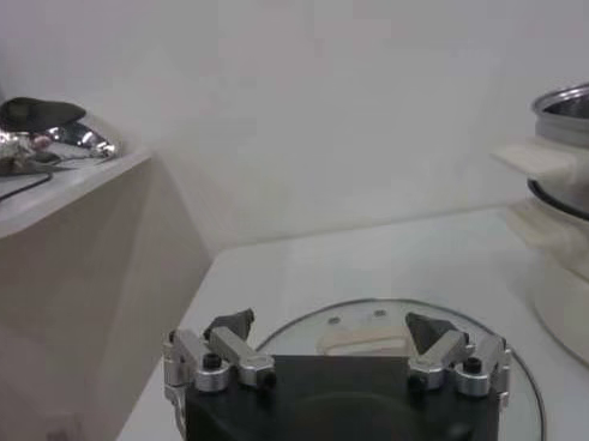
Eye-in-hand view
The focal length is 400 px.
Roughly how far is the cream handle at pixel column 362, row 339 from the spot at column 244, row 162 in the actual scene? approximately 413 millimeters
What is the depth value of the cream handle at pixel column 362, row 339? approximately 336 millimeters
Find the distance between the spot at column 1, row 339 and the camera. approximately 864 millimeters
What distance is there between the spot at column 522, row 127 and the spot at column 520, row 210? approximately 331 millimeters
